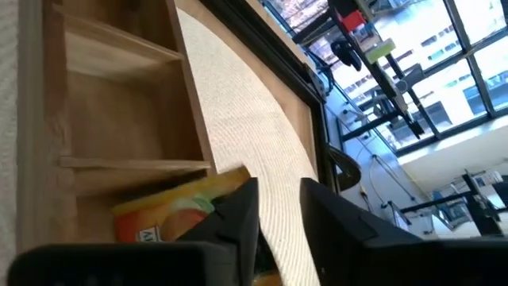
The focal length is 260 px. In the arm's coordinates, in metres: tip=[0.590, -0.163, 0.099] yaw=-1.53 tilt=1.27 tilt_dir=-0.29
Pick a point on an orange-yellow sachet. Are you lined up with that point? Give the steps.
Orange-yellow sachet: pixel (178, 210)
Going straight down, the gripper lands at: (161, 249)
Error right in the image ≈ -0.017 m (measured in the arm's xy plane; from this camera angle, the point appears right of the landing spot)
Error up in the image ≈ 0.004 m
Image right, in the arm's axes = (cos(yaw), sin(yaw)) = (cos(-1.53), sin(-1.53)) = (0.041, -0.999)
Image up, in the arm's axes = (-sin(yaw), cos(yaw)) = (0.999, 0.041)
Move = error right × image right + error up × image up = -0.017 × (0.041, -0.999) + 0.004 × (0.999, 0.041) = (0.003, 0.017) m
New position = tip + move = (0.590, -0.163) + (0.003, 0.017) = (0.593, -0.146) m
Distance to move = √(0.003² + 0.017²) = 0.017 m
Lined up (within 0.02 m)? 0.017 < 0.02, so yes
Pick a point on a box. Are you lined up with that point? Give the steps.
Box: pixel (120, 95)
Going straight down, the gripper lands at: (161, 249)
Error right in the image ≈ -0.064 m
Error up in the image ≈ 0.078 m
Image right, in the arm's axes = (cos(yaw), sin(yaw)) = (cos(-1.53), sin(-1.53)) = (0.041, -0.999)
Image up, in the arm's axes = (-sin(yaw), cos(yaw)) = (0.999, 0.041)
Move = error right × image right + error up × image up = -0.064 × (0.041, -0.999) + 0.078 × (0.999, 0.041) = (0.075, 0.067) m
New position = tip + move = (0.590, -0.163) + (0.075, 0.067) = (0.665, -0.096) m
Distance to move = √(0.075² + 0.067²) = 0.101 m
Lined up (within 0.02 m)? 0.101 ≥ 0.02, so no
